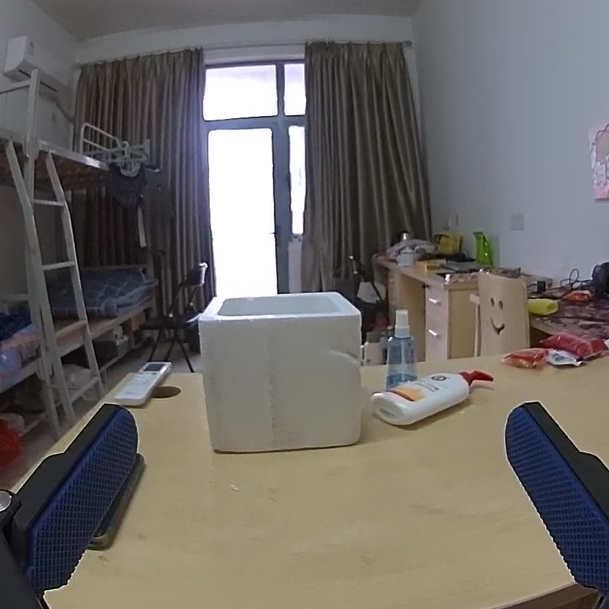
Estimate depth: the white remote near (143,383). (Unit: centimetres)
approx. 67.0 centimetres
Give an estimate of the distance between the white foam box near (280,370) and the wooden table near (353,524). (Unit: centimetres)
approx. 18.8 centimetres
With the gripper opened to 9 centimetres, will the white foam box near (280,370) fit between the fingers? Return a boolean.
false
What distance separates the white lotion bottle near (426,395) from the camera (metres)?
approx. 0.558 metres
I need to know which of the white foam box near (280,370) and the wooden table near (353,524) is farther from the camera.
the white foam box
